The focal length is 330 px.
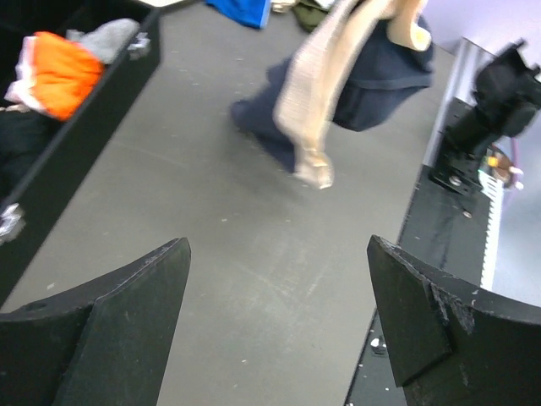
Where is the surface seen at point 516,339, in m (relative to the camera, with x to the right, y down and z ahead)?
(0.041, 0.023, 0.056)

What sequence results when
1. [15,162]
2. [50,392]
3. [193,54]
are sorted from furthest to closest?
[193,54]
[15,162]
[50,392]

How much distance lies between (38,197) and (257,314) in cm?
21.8

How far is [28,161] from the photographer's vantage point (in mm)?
278

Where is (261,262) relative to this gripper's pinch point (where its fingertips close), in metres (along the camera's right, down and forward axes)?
(-0.015, 0.043, 0.200)

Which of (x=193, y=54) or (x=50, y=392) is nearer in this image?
(x=50, y=392)

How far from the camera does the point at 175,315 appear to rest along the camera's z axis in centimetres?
13.1

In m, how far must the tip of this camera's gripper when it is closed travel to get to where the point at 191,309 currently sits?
0.196

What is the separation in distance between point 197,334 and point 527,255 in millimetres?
444

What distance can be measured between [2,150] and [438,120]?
0.570m

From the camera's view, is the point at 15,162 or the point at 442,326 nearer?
the point at 442,326

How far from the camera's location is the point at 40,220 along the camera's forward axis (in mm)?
283

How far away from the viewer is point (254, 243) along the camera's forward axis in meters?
0.357

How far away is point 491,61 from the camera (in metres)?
0.417

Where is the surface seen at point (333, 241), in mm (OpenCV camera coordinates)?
(68, 44, 383)

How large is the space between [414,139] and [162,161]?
1.201 feet

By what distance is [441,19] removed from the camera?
677 millimetres

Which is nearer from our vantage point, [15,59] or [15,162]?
[15,162]

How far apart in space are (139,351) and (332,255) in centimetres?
29.6

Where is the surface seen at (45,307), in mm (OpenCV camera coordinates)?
(-51, 23, 73)

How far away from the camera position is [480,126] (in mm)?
450

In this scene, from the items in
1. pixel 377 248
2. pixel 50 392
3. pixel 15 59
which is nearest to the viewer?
pixel 50 392

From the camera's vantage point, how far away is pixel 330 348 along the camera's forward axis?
1.072 ft

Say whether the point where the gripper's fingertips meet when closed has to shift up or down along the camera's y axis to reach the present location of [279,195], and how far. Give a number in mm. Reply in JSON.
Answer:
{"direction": "up", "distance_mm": 28}

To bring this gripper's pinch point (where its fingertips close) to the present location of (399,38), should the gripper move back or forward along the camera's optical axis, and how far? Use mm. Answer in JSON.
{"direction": "forward", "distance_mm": 53}

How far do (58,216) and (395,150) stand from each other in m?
0.425

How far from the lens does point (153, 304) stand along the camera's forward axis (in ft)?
0.355
